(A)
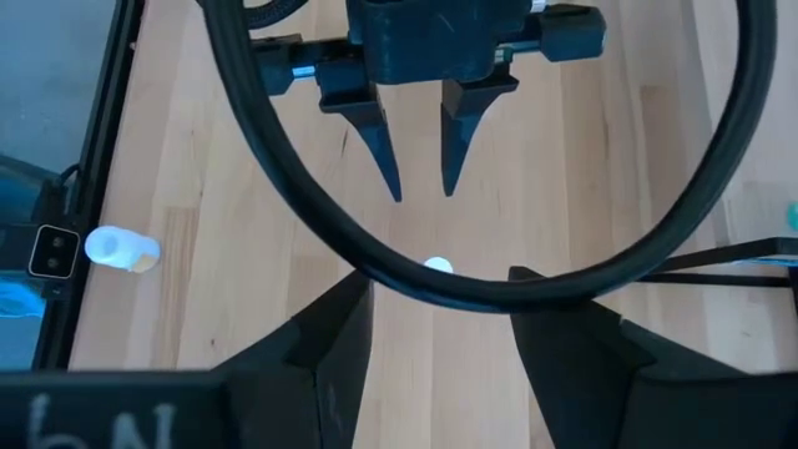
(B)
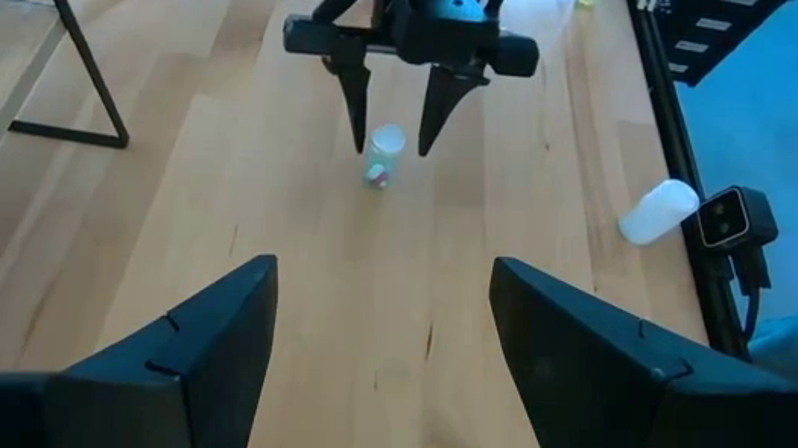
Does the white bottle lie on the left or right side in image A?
Left
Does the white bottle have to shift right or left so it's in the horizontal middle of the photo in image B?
Left
